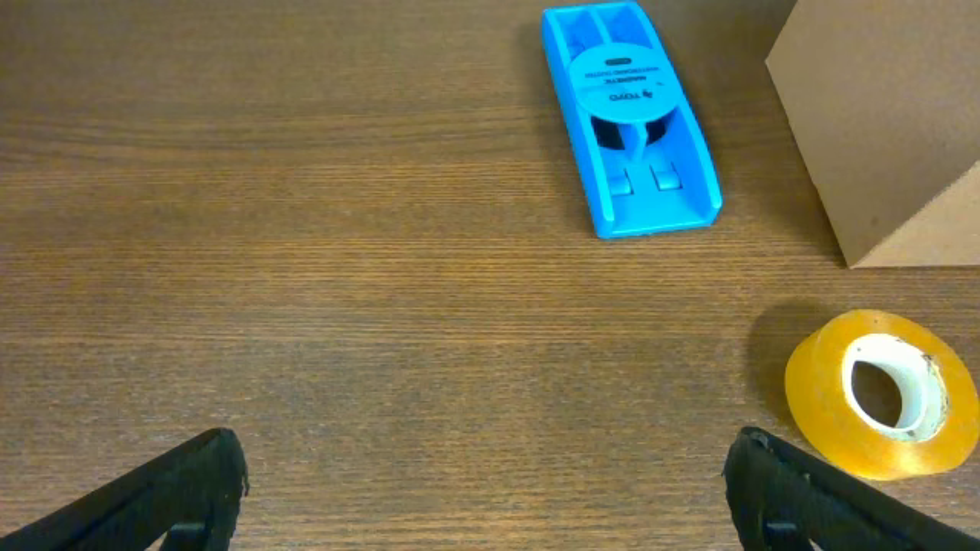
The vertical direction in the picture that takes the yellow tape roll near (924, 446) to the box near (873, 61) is up.
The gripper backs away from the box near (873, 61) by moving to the left.
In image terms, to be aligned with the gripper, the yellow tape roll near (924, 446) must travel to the left.
